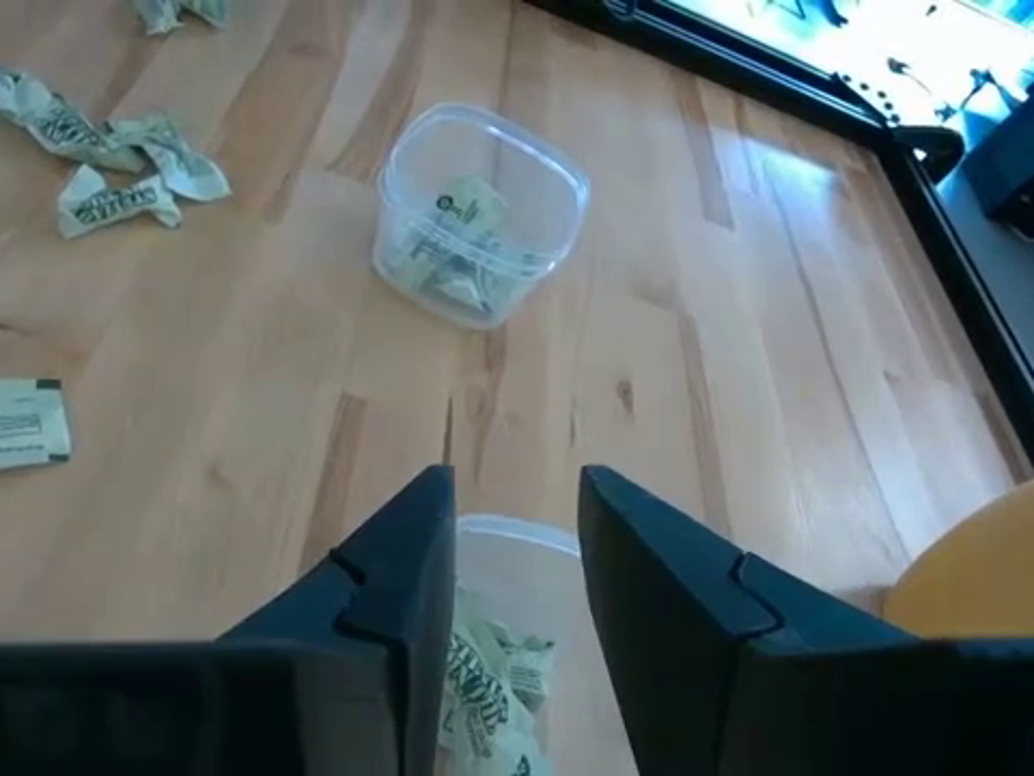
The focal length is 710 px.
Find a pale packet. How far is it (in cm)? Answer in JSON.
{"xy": [93, 205], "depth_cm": 26.8}
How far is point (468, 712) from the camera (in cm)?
19.8
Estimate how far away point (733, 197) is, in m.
0.475
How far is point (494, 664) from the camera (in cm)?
21.8
